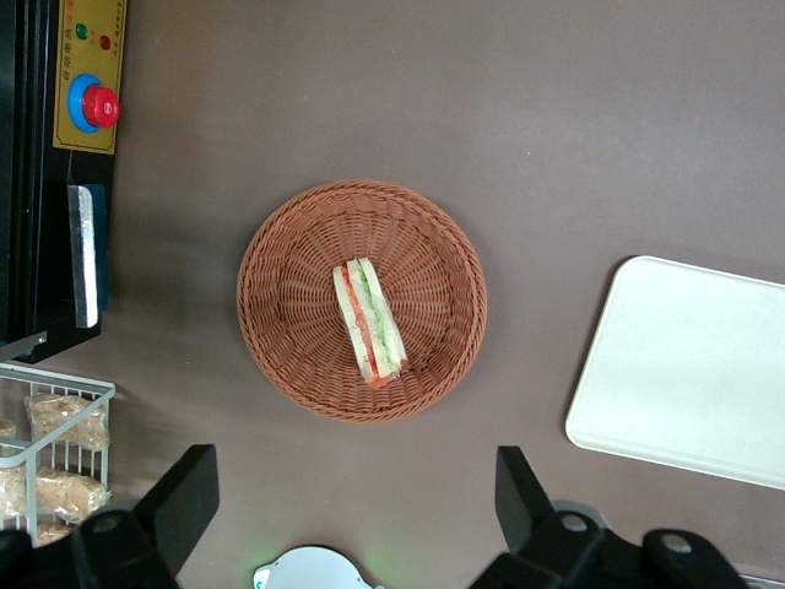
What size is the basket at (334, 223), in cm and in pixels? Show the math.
True span ≈ 28.9 cm
Edge pixels: (238, 301), (486, 301)
Span in the image = 486 − 238 = 248 px
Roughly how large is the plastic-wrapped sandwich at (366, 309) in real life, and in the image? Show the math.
True span ≈ 14.9 cm
Edge pixels: (351, 260), (389, 382)
Span in the image = √((389 − 351)² + (382 − 260)²) = 128 px
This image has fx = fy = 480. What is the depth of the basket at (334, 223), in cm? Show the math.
Distance from the camera = focal length × true span / span in the image = 480 × 28.9 / 248 = 55.9 cm
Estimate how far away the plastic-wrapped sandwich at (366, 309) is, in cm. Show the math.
Distance from the camera = focal length × true span / span in the image = 480 × 14.9 / 128 = 55.9 cm
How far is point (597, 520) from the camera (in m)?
0.672
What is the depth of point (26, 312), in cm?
48.1
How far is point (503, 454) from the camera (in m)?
0.140
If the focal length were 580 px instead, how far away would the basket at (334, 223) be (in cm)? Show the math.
Distance from the camera = focal length × true span / span in the image = 580 × 28.9 / 248 = 67.6 cm
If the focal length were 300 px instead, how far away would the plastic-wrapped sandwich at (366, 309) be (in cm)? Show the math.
Distance from the camera = focal length × true span / span in the image = 300 × 14.9 / 128 = 34.9 cm
